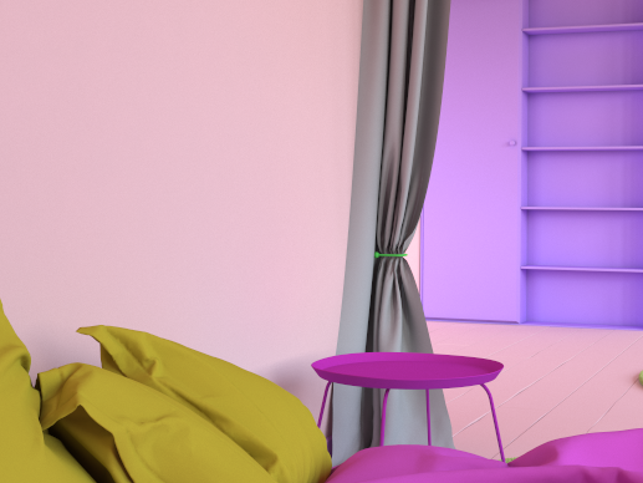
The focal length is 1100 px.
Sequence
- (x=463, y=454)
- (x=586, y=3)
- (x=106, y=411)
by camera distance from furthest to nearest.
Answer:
(x=586, y=3) → (x=463, y=454) → (x=106, y=411)

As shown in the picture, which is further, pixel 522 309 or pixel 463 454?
pixel 522 309

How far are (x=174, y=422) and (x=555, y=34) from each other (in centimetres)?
738

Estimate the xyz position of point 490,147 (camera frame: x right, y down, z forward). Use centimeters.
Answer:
(135, -75, 871)

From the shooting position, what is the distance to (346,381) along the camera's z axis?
3.23m

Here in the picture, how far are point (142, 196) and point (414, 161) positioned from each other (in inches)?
65.0

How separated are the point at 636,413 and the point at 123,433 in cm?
367

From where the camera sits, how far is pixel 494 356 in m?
6.90

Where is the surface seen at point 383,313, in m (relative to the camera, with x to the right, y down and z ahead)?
(0.24, 0.27, 4.18)

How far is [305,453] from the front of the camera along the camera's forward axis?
244 cm

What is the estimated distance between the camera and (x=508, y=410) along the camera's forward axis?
5115 mm

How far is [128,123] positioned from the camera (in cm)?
281

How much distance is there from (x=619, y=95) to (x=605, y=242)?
1.16 metres

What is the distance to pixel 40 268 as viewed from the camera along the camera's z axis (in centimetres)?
252

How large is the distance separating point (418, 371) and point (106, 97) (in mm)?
1352

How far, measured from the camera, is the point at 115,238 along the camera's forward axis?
2.78 meters

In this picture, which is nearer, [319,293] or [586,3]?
[319,293]

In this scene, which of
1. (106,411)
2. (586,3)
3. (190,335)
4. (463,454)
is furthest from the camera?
(586,3)

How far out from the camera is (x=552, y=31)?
8611 mm

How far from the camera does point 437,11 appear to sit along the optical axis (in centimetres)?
423

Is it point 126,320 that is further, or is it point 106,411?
point 126,320

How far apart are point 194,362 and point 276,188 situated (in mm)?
1286

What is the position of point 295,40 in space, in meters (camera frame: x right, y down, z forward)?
(-0.09, -0.68, 3.69)
